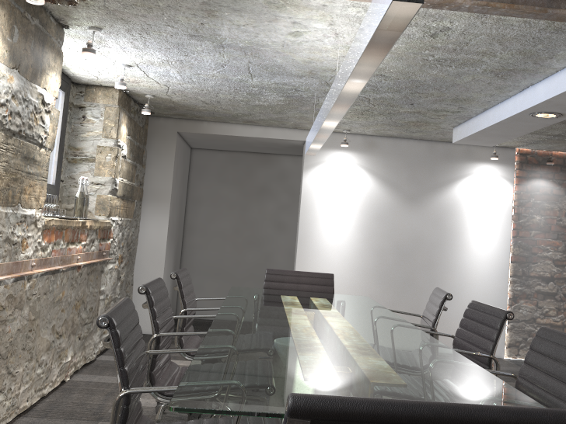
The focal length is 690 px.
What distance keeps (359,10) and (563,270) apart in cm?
355

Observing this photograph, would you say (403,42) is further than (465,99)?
No

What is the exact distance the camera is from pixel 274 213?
830 centimetres

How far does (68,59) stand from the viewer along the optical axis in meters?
4.71

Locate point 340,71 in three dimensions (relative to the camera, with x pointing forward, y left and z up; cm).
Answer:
(261, -22, 54)

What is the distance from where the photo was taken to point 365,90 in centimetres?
488

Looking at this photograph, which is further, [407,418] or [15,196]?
[15,196]

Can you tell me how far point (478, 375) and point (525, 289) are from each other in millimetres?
4755

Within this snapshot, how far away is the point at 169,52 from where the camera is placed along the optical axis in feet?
14.0

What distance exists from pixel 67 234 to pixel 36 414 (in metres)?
1.06

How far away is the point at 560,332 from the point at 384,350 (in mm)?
590

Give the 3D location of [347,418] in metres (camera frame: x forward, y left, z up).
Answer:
(1.10, -0.10, -0.33)

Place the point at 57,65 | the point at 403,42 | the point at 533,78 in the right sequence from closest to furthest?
the point at 403,42, the point at 57,65, the point at 533,78

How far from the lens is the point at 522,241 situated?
6678mm

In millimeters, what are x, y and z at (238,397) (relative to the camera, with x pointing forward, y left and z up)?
(1601, 101, -422)

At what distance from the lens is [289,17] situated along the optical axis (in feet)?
11.1

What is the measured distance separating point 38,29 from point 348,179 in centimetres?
399

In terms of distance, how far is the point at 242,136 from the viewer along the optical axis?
6946 mm

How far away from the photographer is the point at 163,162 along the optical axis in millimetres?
6908

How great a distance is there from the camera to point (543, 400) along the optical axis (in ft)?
7.14

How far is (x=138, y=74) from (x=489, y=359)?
10.8ft

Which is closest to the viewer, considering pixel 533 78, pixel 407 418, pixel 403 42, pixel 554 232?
pixel 407 418

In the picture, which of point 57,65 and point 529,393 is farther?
point 57,65
